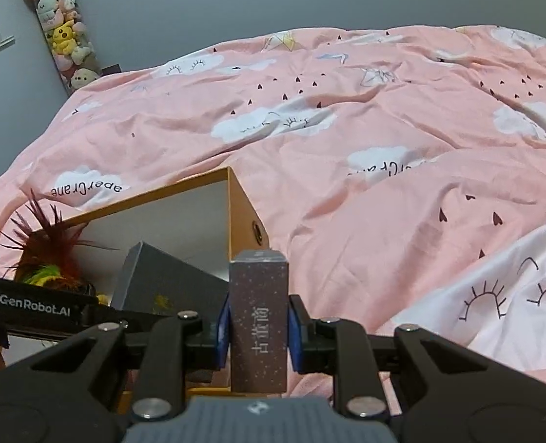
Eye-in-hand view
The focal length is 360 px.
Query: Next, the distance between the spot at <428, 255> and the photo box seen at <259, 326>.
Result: approx. 25.6 centimetres
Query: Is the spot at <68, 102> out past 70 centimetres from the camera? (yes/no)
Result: yes
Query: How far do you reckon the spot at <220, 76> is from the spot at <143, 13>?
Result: approx. 144.8 centimetres
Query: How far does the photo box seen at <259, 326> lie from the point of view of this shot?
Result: approx. 11.5 centimetres
